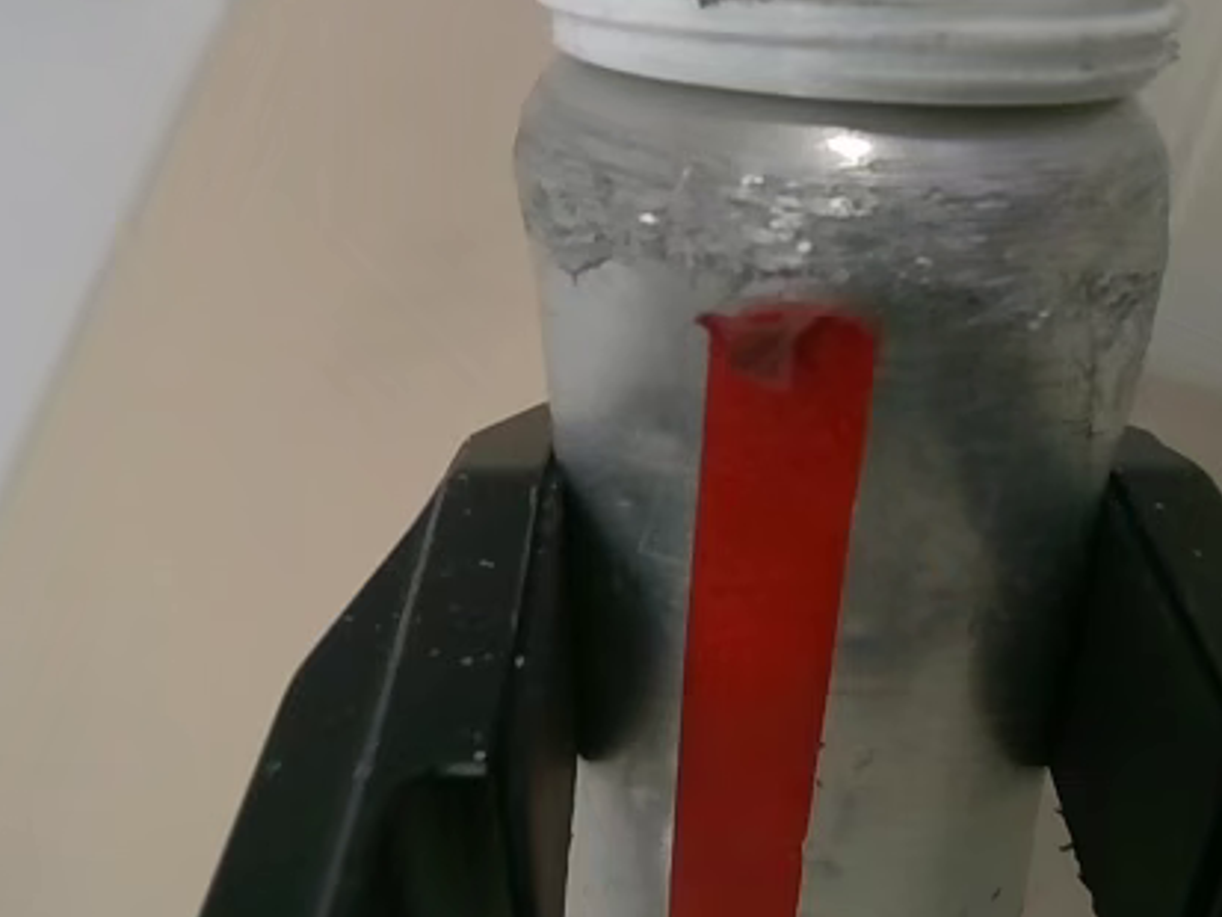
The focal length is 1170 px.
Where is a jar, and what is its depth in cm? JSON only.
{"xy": [844, 397], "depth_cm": 6.4}
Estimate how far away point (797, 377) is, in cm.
6.4
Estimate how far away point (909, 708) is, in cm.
7.3
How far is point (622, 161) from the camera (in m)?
0.067
